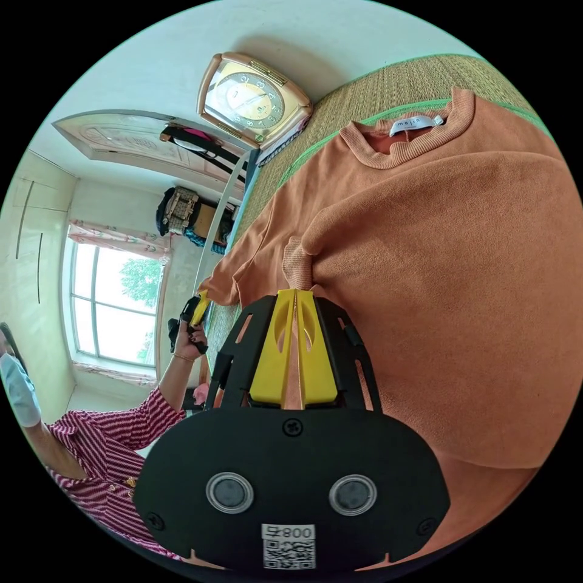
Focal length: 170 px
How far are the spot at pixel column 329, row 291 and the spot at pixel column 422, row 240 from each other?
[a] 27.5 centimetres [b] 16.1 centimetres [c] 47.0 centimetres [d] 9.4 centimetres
[d] 9.4 centimetres
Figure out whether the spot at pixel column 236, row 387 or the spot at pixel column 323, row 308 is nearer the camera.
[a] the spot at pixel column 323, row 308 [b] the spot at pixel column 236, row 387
[b] the spot at pixel column 236, row 387
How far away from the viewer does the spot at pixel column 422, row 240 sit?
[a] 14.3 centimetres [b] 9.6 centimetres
[b] 9.6 centimetres
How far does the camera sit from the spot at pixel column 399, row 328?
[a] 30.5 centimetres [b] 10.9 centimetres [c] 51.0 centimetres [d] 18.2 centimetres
[b] 10.9 centimetres
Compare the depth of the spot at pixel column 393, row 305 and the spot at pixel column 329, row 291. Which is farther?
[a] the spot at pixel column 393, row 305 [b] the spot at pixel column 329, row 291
[b] the spot at pixel column 329, row 291
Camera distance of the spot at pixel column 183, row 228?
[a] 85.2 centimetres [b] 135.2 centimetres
[b] 135.2 centimetres
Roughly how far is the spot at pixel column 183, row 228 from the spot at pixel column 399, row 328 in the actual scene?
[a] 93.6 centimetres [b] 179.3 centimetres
[b] 179.3 centimetres
